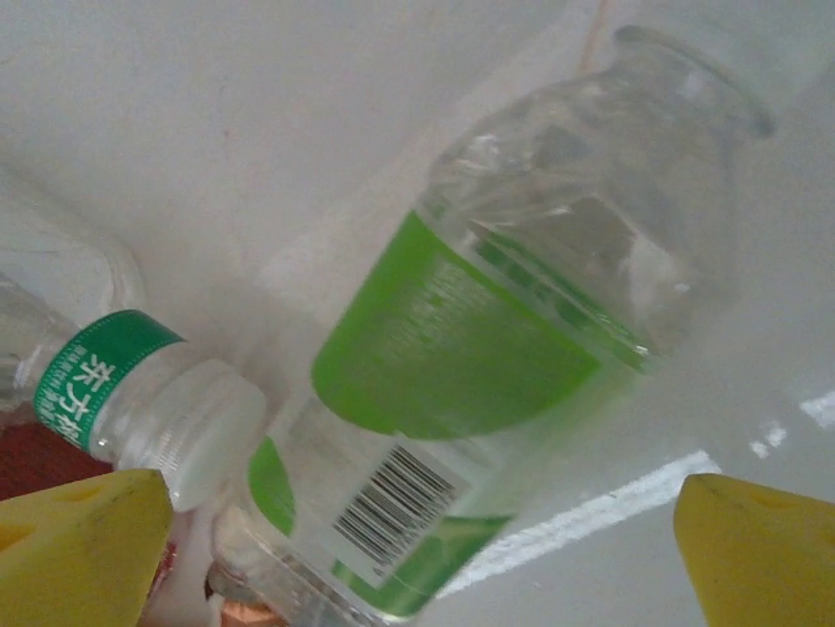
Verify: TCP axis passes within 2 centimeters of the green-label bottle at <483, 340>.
no
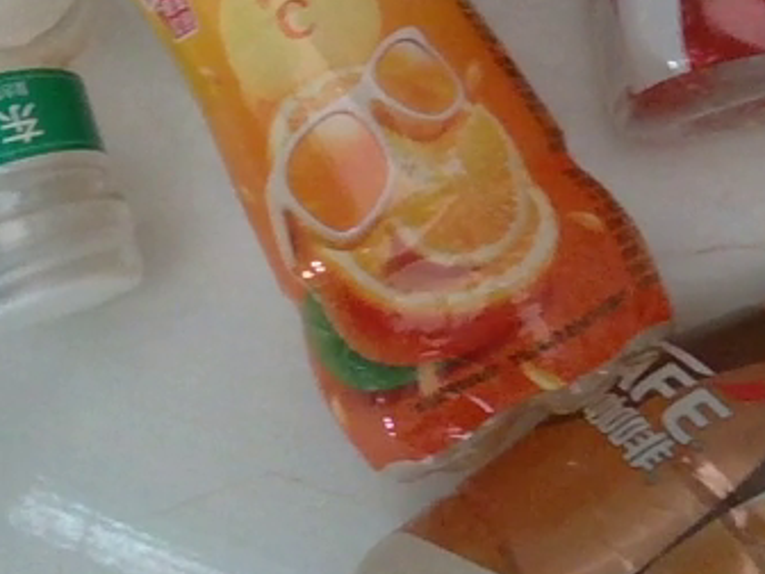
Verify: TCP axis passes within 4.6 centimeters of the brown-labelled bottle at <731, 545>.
no
